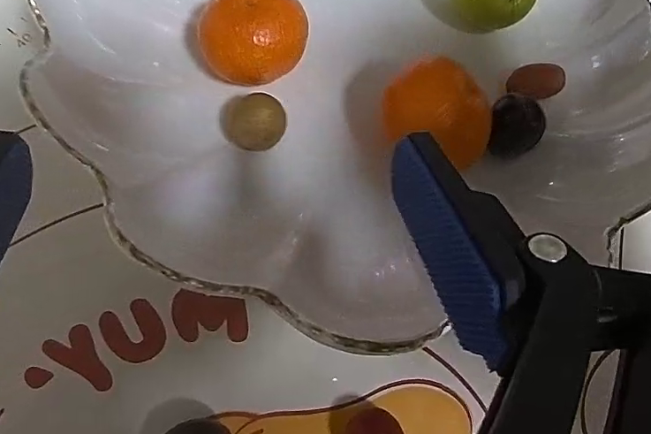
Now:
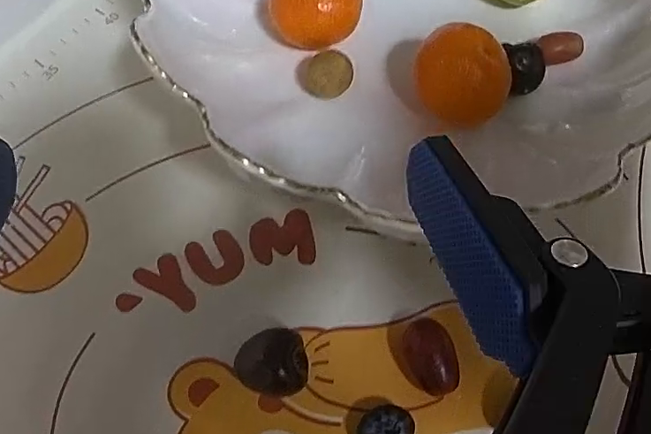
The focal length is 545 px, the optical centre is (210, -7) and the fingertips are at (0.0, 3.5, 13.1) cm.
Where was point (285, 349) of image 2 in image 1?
out of view
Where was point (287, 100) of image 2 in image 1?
[209, 151]
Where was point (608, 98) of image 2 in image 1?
[596, 147]
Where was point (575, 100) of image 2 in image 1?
[558, 147]
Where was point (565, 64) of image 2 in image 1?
[545, 102]
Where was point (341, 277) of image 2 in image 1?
[277, 353]
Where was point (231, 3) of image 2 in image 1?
[154, 27]
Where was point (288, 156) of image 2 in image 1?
[206, 222]
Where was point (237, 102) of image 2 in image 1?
[149, 153]
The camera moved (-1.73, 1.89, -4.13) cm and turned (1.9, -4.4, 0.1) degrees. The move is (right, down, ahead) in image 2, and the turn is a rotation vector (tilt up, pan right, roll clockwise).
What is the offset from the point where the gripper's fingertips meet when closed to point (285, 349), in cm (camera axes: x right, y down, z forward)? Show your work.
Same point in image 1: out of view, so can't triangulate
Estimated depth ≈ 16.1 cm
Right of the camera ≈ 2.6 cm
Down from the camera ≈ 12.5 cm
Offset = (right, down, depth) - fingertips = (2.6, 12.5, 16.1) - (0.0, 3.5, 13.1) = (2.6, 9.0, 3.0) cm
Between the fingers? no
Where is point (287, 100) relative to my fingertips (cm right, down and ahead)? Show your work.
Same point in image 1: (209, 151)
Lens distortion: small
Without the rotation = (209, 151) rotated by (-1.9, 4.4, -0.1) degrees = (251, 171)
Parallax in y = 171 - 100 = 71 px
Pixels from centre = 171 - (-7) = 178 px
Depth = (focal length × move down - pixels from centre × move ahead) / parallax = (545 × 1.89 - 178 × (-4.13)) / 71 = (1030.05 - (-735.14)) / 71 = 1765.19 / 71 = 24.9 cm
Right of the camera ≈ 3.6 cm
Down from the camera ≈ 5.0 cm
Offset = (right, down, depth) - fingertips = (3.6, 5.0, 24.9) - (0.0, 3.5, 13.1) = (3.6, 1.5, 11.8) cm
Between the fingers? no
